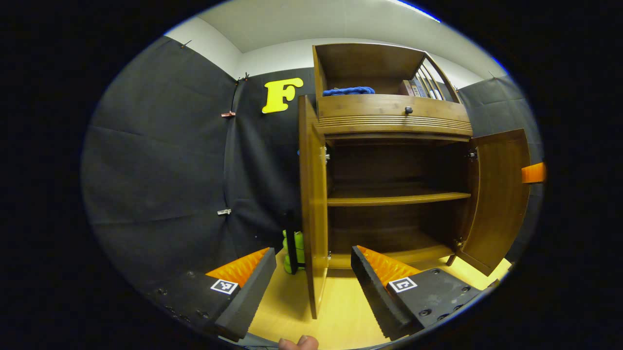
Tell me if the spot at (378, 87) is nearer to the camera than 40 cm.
No.

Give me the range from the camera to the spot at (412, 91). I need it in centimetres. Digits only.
55.6

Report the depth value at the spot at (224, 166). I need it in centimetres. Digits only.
91.7

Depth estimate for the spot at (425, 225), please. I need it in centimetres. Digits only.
69.6

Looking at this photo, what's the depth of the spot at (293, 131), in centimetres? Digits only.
92.8

